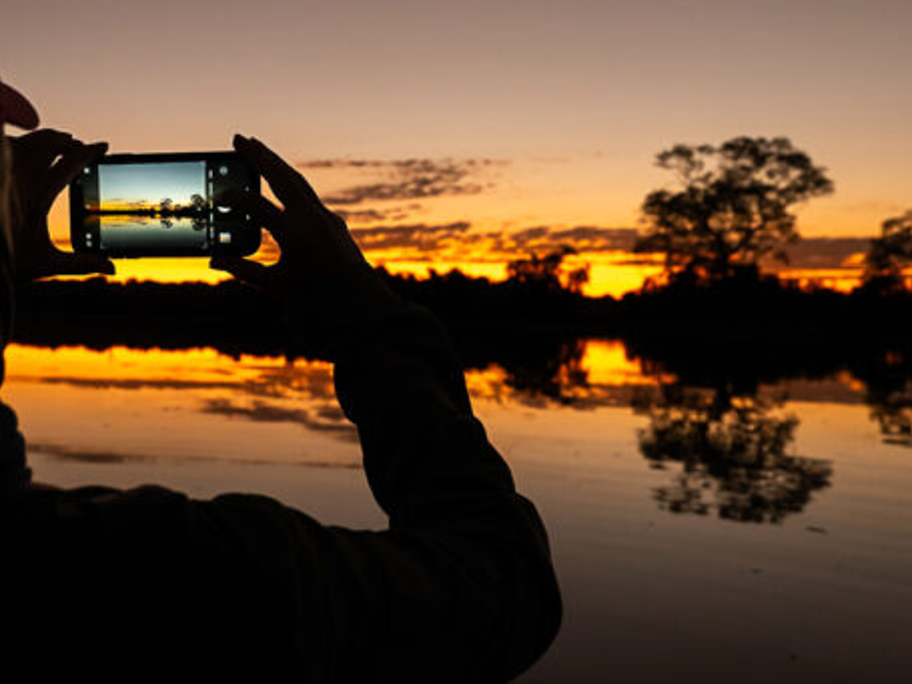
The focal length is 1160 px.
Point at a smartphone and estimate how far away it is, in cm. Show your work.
Pixel: (163, 205)
Opposite edges: (71, 207), (257, 191)
Size in the image = sqrt((257 - 71)^2 + (207 - 191)^2) = 187 px
Physical size ≈ 14.0 cm
Distance = focal length * physical size / size in the image = 1160 * 14.0 / 187 = 86.8 cm
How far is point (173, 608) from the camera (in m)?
0.450
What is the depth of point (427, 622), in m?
0.496
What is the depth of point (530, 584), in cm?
54.2
